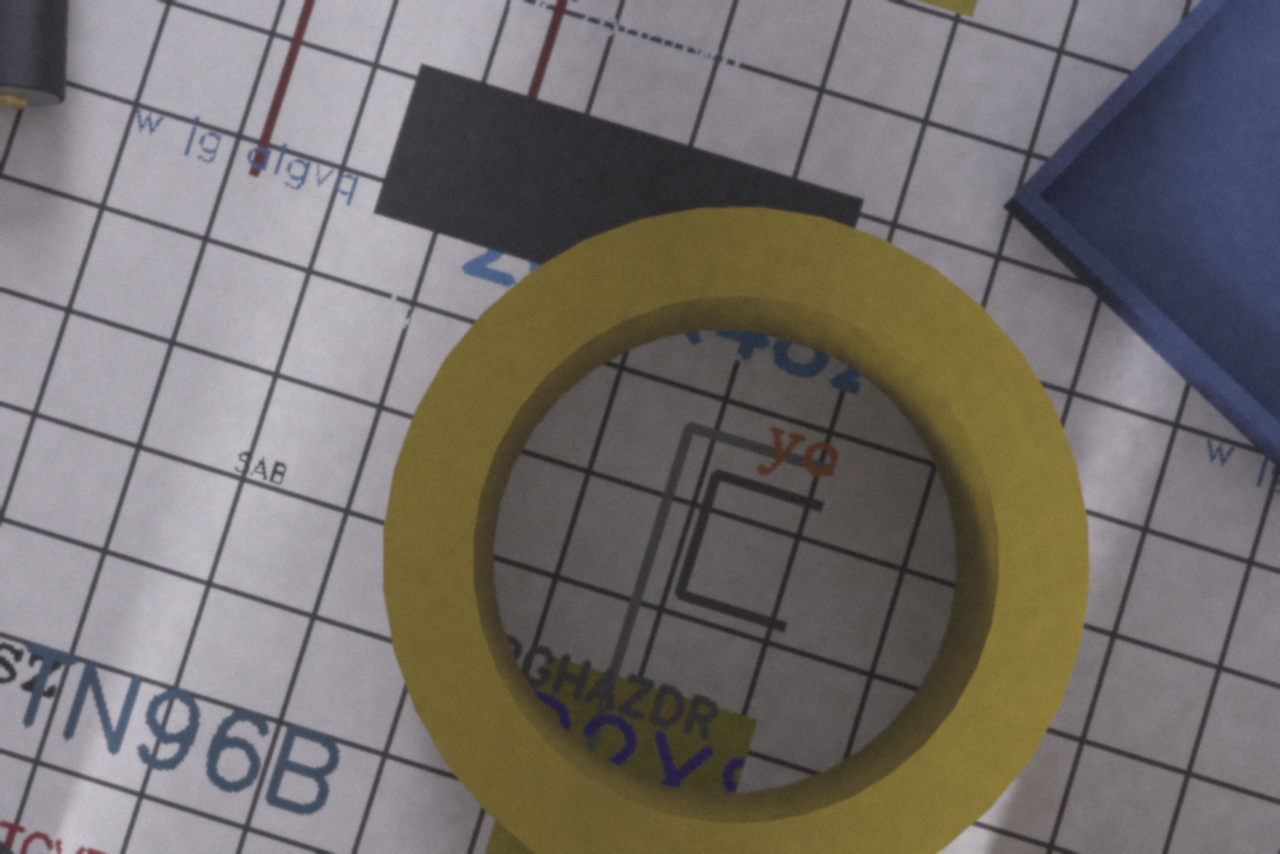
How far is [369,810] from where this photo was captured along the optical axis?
1.283 ft

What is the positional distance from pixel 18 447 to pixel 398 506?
0.275 ft

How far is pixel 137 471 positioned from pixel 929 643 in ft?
0.437

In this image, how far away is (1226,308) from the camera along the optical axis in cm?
39.3

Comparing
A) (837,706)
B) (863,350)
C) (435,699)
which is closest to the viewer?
(435,699)

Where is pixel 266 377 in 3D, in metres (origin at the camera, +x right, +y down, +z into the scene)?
(-0.062, -0.008, 0.395)

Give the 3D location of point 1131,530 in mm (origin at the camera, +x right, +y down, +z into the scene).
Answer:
(81, 17, 394)

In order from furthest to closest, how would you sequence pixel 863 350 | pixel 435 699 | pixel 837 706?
pixel 837 706, pixel 863 350, pixel 435 699

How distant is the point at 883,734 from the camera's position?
15.22 inches

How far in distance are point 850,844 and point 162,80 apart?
17.0 cm

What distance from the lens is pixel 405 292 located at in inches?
15.60

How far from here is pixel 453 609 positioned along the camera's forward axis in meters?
0.345

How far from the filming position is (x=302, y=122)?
39.8cm

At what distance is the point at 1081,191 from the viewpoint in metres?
0.394

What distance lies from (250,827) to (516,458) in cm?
7.4

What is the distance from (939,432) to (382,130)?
4.16 inches

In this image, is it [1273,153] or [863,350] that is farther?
[1273,153]

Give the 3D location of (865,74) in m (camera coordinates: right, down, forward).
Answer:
(0.037, -0.059, 0.398)

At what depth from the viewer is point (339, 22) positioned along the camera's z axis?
39.9 centimetres

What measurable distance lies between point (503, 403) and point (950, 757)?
8.2 centimetres

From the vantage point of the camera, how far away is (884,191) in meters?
0.397

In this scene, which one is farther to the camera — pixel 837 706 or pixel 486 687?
pixel 837 706

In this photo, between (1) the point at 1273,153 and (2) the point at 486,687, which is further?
(1) the point at 1273,153
